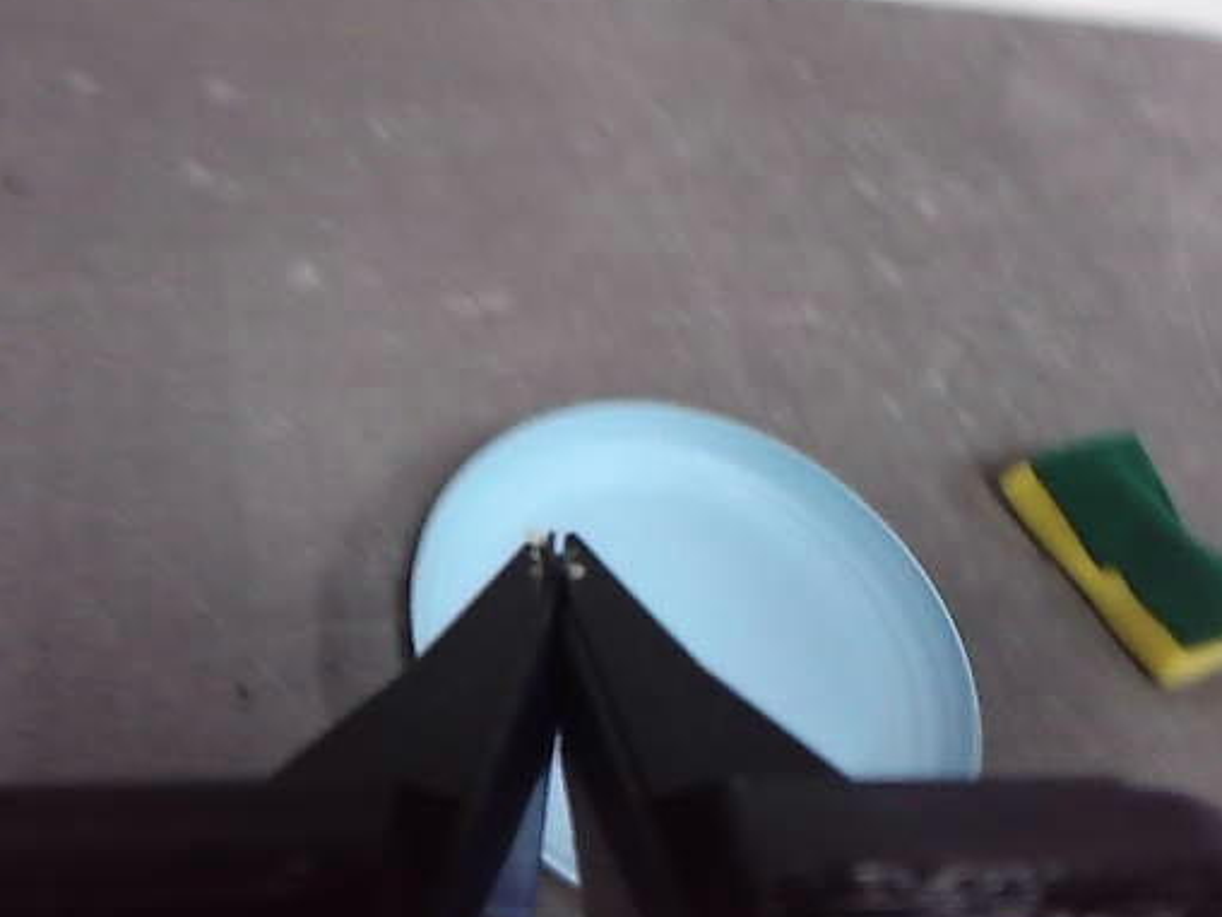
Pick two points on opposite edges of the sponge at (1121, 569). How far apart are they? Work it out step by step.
Real size ~ 5.0 cm
Edge pixels: (1088, 601), (1179, 515)
Apparent size = sqrt((1179 - 1088)**2 + (601 - 515)**2) = 125 px
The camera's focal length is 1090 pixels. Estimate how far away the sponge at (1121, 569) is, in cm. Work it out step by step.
Depth = focal length * real size / apparent size = 1090 * 5.0 / 125 = 43.6 cm
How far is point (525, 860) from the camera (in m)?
0.102
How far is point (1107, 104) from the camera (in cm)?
86.7
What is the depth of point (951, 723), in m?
0.384
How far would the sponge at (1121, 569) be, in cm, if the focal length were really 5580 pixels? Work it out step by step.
Depth = focal length * real size / apparent size = 5580 * 5.0 / 125 = 223.2 cm
